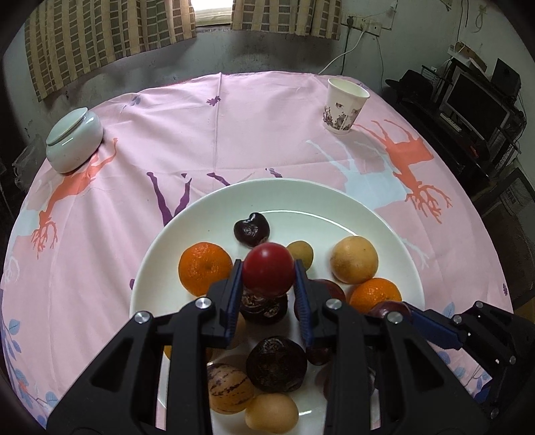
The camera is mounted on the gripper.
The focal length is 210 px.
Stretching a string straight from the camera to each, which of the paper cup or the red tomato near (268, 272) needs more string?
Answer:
the paper cup
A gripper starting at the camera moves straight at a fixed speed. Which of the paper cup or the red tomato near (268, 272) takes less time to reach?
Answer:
the red tomato
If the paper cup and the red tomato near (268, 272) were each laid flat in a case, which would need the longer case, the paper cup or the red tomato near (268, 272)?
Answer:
the paper cup
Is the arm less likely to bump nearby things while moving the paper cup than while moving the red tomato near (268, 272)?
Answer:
no
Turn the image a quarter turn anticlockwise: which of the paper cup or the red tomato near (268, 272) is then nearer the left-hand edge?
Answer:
the paper cup
